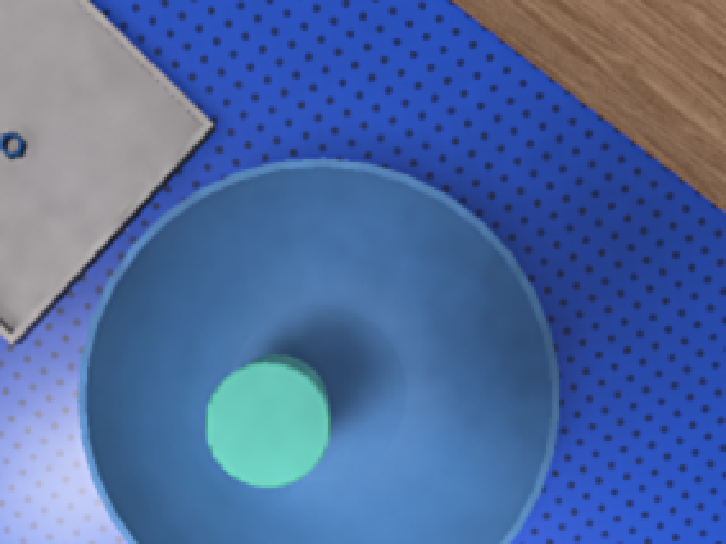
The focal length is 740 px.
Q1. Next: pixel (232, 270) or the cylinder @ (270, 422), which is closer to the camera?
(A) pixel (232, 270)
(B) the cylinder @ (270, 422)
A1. B

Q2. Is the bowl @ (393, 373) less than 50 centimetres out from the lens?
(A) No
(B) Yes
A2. B

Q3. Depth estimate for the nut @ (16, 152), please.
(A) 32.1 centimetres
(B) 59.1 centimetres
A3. A

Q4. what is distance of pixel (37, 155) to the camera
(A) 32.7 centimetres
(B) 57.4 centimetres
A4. A

